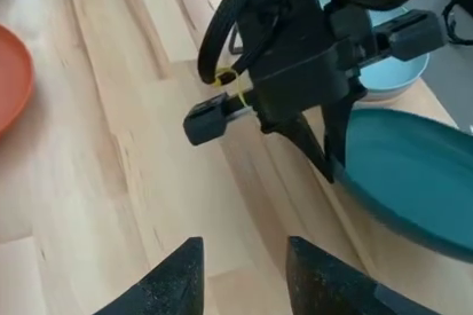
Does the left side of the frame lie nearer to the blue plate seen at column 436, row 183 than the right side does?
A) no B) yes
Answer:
A
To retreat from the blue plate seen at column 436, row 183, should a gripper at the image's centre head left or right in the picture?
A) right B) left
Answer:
B
